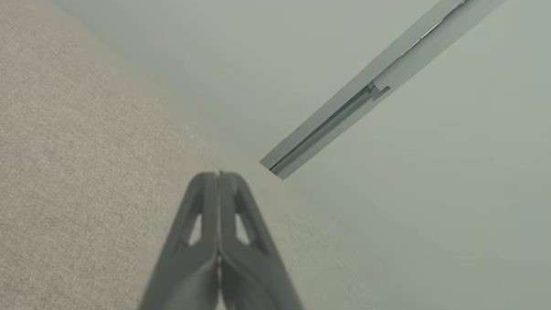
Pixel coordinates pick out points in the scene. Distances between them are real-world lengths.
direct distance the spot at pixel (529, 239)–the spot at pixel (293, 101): 24.9 inches
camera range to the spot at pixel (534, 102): 33.5 inches
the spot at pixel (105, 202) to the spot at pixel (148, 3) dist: 19.7 inches
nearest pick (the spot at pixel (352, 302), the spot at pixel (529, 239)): the spot at pixel (352, 302)
